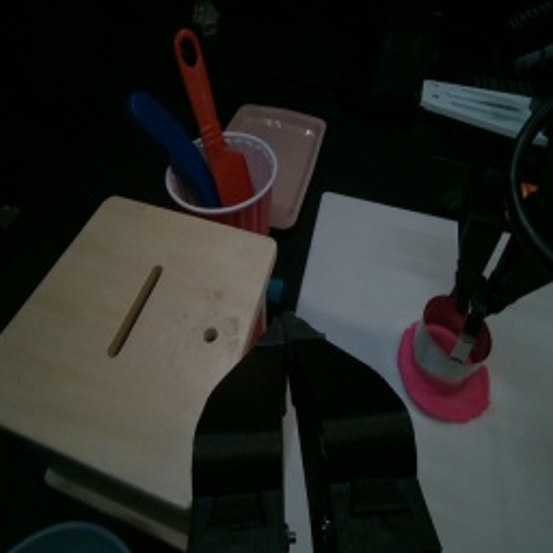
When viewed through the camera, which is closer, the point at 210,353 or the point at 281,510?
the point at 281,510

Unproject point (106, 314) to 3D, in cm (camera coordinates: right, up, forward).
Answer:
(-10.9, -1.6, 21.3)

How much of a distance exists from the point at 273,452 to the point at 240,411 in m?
0.01

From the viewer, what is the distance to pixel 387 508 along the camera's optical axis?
0.225 feet

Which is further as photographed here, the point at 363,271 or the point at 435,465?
the point at 363,271

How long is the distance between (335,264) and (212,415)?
12.47 inches

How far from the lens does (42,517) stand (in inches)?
9.89

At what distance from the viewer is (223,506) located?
7.0 centimetres

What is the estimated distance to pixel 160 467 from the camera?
0.544 ft

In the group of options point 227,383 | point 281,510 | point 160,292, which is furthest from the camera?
point 160,292

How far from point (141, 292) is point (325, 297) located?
0.639 ft

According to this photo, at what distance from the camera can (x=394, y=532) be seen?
66 mm

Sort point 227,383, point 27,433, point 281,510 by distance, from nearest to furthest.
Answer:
1. point 281,510
2. point 227,383
3. point 27,433

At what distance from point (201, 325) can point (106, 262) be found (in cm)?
8.5

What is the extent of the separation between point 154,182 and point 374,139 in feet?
1.09

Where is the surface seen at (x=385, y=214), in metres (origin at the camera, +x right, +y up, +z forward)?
(0.135, 0.063, 0.426)

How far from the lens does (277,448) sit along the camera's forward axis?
0.234 ft

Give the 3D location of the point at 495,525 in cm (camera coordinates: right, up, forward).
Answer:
(16.0, -13.6, 24.6)

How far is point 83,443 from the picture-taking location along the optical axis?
17.2 cm

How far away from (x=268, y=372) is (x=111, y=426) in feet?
0.41

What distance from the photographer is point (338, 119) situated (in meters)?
0.55

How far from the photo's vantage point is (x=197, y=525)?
0.221 feet
